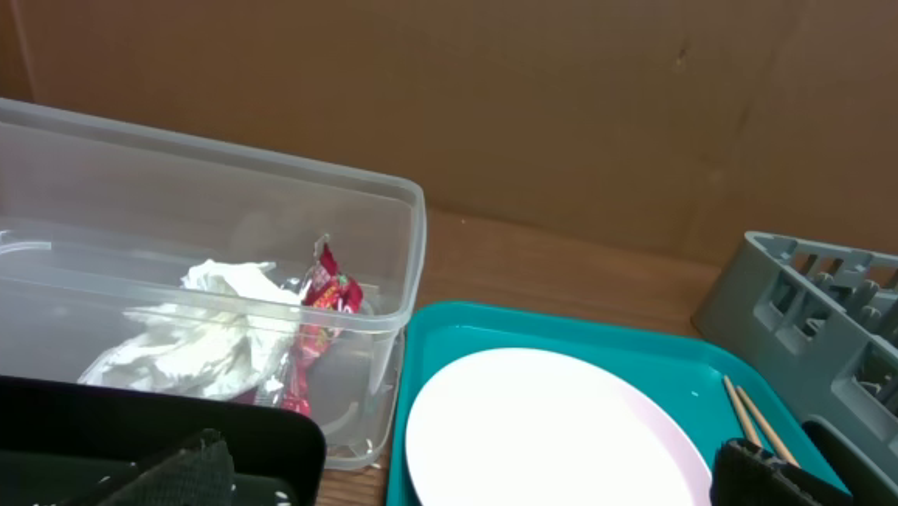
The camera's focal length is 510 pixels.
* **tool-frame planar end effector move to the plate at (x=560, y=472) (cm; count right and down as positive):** (5.2, 16.4)
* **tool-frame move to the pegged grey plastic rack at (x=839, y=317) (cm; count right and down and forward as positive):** (27.0, 11.4, 25.0)
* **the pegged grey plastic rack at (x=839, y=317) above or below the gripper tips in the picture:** above
